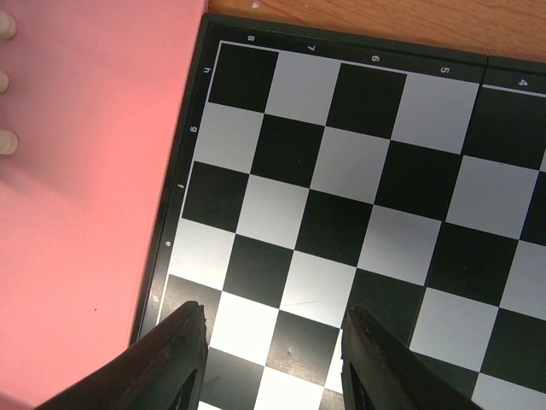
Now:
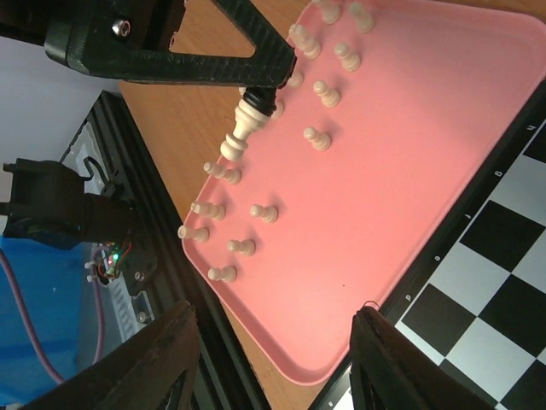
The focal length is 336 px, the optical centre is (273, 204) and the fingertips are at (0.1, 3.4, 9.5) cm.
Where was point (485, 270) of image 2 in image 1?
[213, 239]
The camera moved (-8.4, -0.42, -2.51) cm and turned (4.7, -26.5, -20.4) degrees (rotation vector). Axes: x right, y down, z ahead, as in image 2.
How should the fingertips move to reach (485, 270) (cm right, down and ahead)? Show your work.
Match in image 1: (213, 239)
Lens distortion: small
Without the rotation = (213, 239) rotated by (-4.7, 26.5, 20.4) degrees = (354, 272)
Shift in x = 354 - 485 = -131 px
Pixels from centre = 354 - 273 = 81 px
Depth = (focal length · move right - pixels from centre · move ahead) / shift = (336 · (-8.4) - 81 · (-2.51)) / (-131) = (-2822.4 - (-203.31)) / (-131) = -2619.09 / (-131) = 20.0 cm
Right of the camera ≈ 12.8 cm
Down from the camera ≈ 4.0 cm
From the fingertips = (right, down, depth) - fingertips = (12.8, 4.0, 20.0) - (0.1, 3.4, 9.5) = (12.7, 0.6, 10.5) cm
If I closed now, would that point be between the fingertips? no
